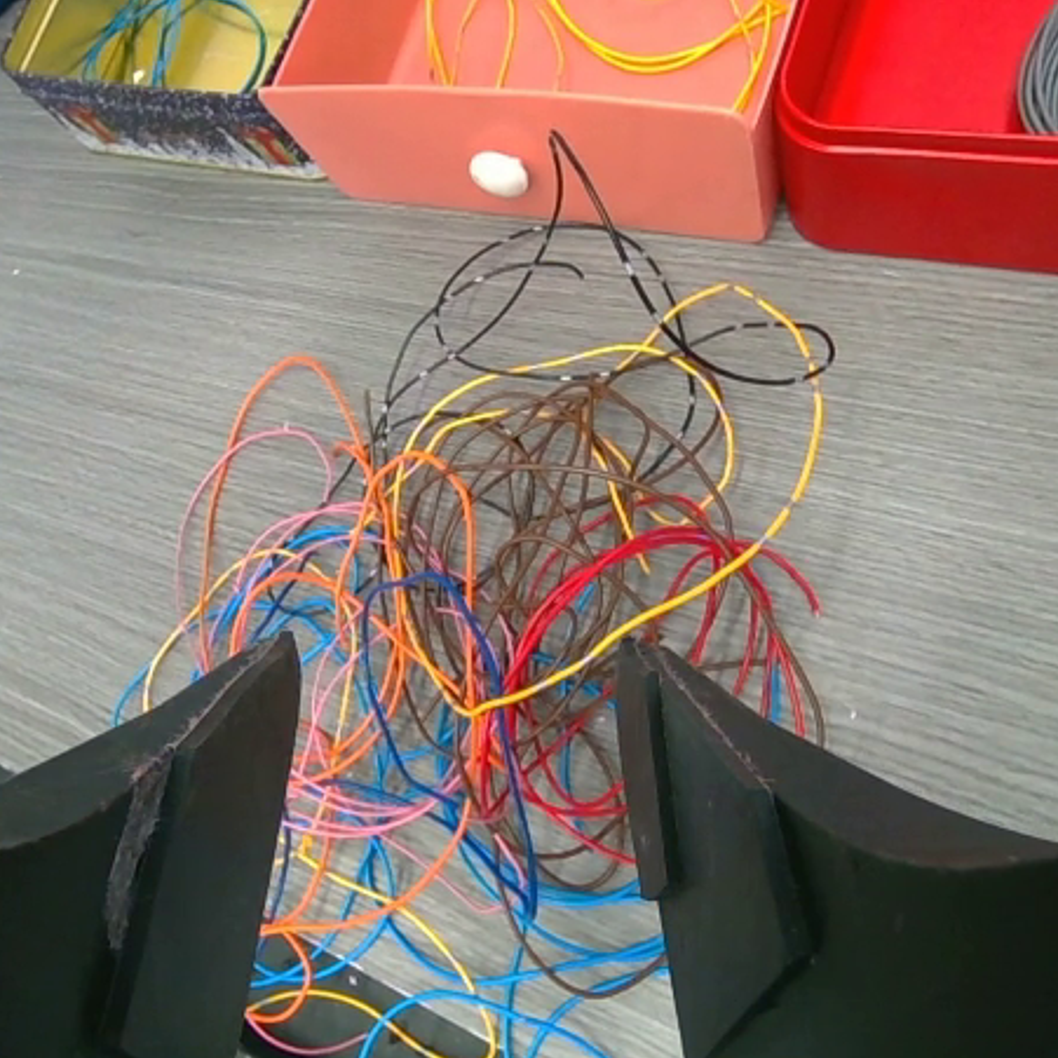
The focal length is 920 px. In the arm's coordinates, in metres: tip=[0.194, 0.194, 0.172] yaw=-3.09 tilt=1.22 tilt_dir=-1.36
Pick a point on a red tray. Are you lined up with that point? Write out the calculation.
Red tray: pixel (906, 158)
Where the gripper would land if lowered vertically: (664, 759)
Error right in the image ≈ 0.088 m
Error up in the image ≈ 0.156 m
Image right, in the arm's axes = (cos(yaw), sin(yaw)) = (cos(-3.09), sin(-3.09)) = (-0.999, -0.052)
Image up, in the arm's axes = (-sin(yaw), cos(yaw)) = (0.052, -0.999)
Move = error right × image right + error up × image up = 0.088 × (-0.999, -0.052) + 0.156 × (0.052, -0.999) = (-0.080, -0.160) m
Target = tip + move = (0.194, 0.194) + (-0.080, -0.160) = (0.114, 0.034) m
Distance to move = √((-0.080)² + (-0.160)²) = 0.179 m
Lined up (within 0.02 m)? 0.179 ≥ 0.02, so no
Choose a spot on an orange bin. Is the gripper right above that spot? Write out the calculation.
Orange bin: pixel (676, 160)
Where the gripper would land if lowered vertically: (664, 759)
Error right in the image ≈ 0.024 m
Error up in the image ≈ 0.180 m
Image right, in the arm's axes = (cos(yaw), sin(yaw)) = (cos(-3.09), sin(-3.09)) = (-0.999, -0.052)
Image up, in the arm's axes = (-sin(yaw), cos(yaw)) = (0.052, -0.999)
Move = error right × image right + error up × image up = 0.024 × (-0.999, -0.052) + 0.180 × (0.052, -0.999) = (-0.015, -0.181) m
Target = tip + move = (0.194, 0.194) + (-0.015, -0.181) = (0.179, 0.013) m
Distance to move = √((-0.015)² + (-0.181)²) = 0.182 m
Lined up (within 0.02 m)? 0.182 ≥ 0.02, so no
